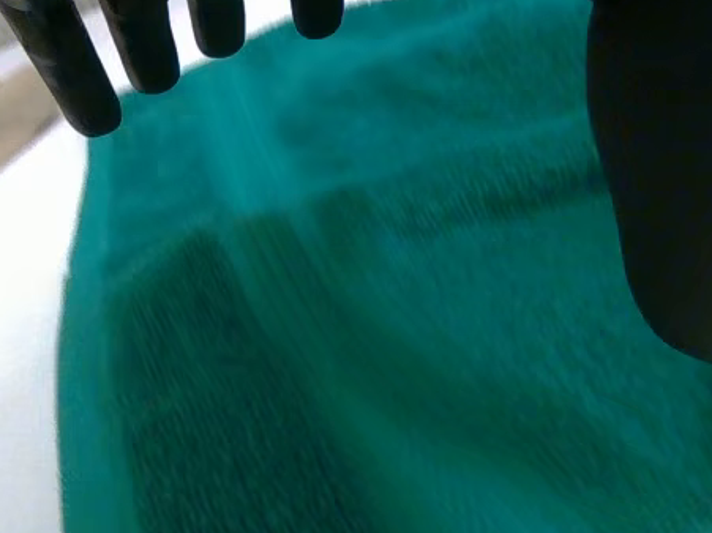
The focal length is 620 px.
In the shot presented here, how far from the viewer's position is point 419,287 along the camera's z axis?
18.9 centimetres

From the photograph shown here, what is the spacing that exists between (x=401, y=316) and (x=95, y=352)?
0.336 feet

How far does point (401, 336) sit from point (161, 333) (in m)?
0.079

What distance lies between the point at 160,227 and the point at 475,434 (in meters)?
0.157

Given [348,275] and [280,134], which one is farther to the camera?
[280,134]

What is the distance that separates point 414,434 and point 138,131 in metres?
0.252

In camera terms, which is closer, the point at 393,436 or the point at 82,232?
the point at 393,436

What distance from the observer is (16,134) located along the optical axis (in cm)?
36.3

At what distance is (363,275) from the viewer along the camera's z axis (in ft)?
0.641

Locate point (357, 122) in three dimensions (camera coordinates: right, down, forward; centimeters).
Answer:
(0.1, -6.3, 27.2)

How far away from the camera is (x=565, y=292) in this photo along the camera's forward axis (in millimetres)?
178

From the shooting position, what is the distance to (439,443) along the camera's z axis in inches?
6.01

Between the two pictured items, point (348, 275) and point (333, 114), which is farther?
point (333, 114)

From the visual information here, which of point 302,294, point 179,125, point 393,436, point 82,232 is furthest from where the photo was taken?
point 179,125

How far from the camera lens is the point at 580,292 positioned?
0.582 ft

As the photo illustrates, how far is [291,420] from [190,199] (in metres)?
0.131

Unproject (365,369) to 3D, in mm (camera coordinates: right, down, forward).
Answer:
(3, 29, 172)

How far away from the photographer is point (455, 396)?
160 mm

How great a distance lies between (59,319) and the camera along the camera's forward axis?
22.7 centimetres

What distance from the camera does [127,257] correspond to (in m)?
0.238

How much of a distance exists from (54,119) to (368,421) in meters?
0.329

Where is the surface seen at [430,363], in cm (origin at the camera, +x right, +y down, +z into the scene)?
(2.0, 2.6, 16.8)

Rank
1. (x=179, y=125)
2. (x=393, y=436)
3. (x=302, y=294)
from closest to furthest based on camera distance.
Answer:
(x=393, y=436) < (x=302, y=294) < (x=179, y=125)
